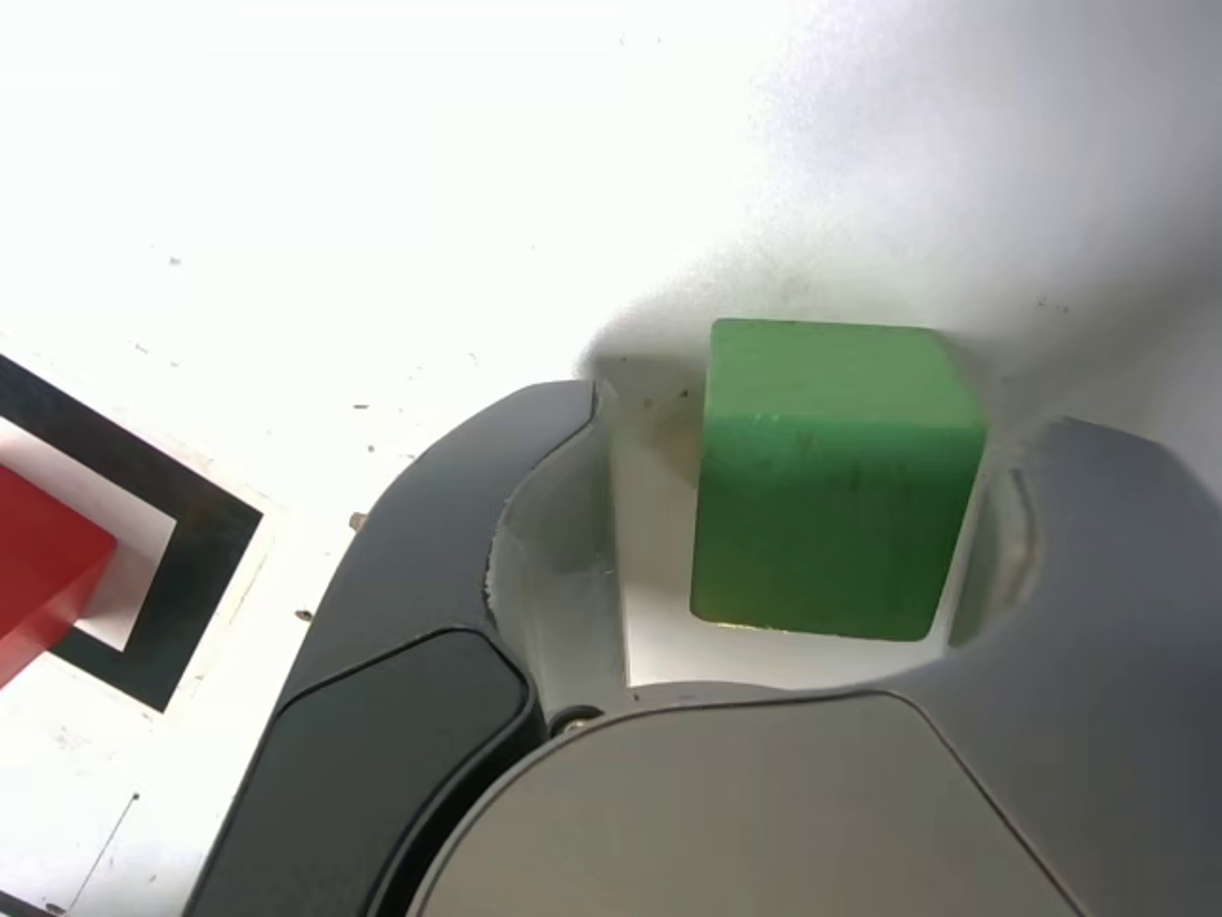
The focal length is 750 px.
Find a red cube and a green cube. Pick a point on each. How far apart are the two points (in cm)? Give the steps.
Red cube: at (39, 562), depth ≈ 17.9 cm
Green cube: at (831, 480), depth ≈ 10.5 cm
Offset in the image plane ≈ 17.1 cm
Depth offset = 17.9 - 10.5 = 7.4 cm
Total distance = sqrt(offset in the image plane^2 + depth offset^2) = sqrt(17.1^2 + 7.4^2) = 18.6 cm
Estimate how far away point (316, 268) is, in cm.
14.8
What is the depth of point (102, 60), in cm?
13.5
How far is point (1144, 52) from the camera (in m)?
0.11
